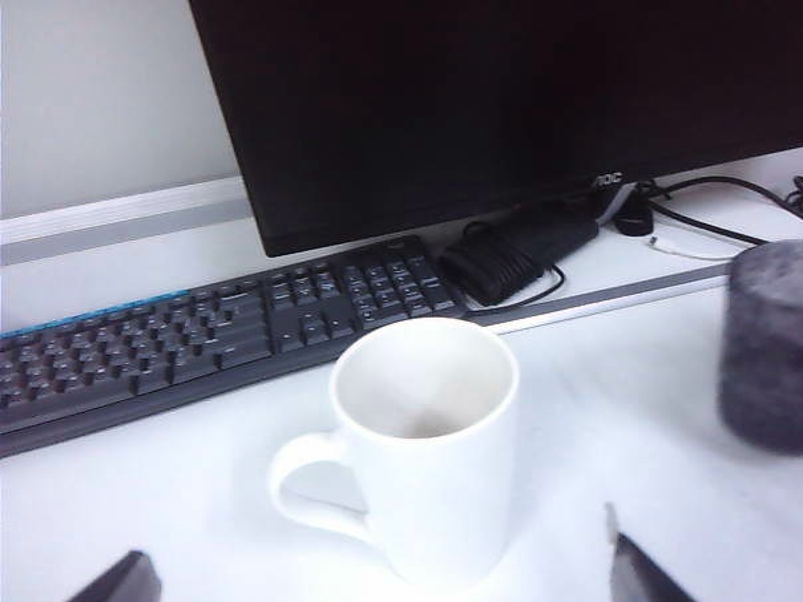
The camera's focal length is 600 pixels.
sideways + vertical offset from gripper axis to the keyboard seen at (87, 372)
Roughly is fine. 25 centimetres left, then 17 centimetres down.
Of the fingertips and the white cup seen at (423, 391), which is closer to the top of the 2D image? The white cup seen at (423, 391).
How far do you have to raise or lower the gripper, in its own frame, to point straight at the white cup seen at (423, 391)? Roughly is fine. 11 centimetres down.
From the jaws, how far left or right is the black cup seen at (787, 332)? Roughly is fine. 18 centimetres right.
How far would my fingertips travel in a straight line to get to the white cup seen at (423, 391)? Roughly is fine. 22 centimetres.
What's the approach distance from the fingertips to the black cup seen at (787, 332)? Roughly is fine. 20 centimetres.
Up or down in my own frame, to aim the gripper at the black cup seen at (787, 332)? Down.
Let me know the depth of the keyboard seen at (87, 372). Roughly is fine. 45 centimetres.
